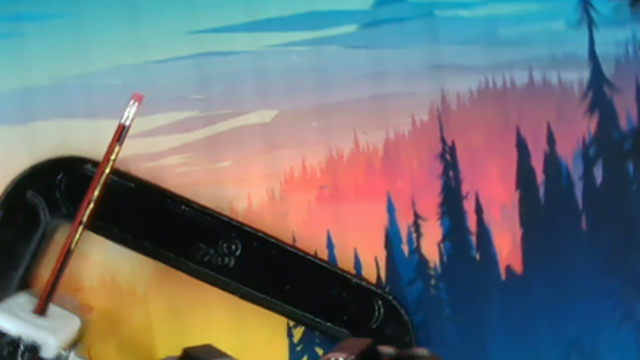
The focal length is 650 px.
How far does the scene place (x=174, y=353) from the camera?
44.0cm

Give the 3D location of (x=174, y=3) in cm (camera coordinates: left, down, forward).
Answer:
(9.9, -12.0, 43.7)

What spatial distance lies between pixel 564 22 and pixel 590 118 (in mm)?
68

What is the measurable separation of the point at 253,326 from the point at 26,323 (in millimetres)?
149

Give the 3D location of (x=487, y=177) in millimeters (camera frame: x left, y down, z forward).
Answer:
(-114, -2, 451)

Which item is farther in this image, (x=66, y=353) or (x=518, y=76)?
(x=518, y=76)

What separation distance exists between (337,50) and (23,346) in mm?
267

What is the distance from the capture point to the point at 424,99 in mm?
446

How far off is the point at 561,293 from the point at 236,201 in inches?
9.18

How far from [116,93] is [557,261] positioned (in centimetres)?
32.3

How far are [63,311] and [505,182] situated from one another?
0.993 ft

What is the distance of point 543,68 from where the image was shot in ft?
1.478

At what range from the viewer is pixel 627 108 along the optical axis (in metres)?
0.454

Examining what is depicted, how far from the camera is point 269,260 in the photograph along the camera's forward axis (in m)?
0.433

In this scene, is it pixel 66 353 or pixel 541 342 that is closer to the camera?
pixel 66 353

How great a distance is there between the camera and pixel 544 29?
0.450m

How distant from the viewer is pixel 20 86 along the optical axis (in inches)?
17.06

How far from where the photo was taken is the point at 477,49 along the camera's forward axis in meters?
0.447

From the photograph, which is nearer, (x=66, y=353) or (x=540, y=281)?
(x=66, y=353)

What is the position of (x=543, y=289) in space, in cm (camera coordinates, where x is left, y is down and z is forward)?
(-15.3, 7.5, 45.6)

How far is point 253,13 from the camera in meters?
0.439
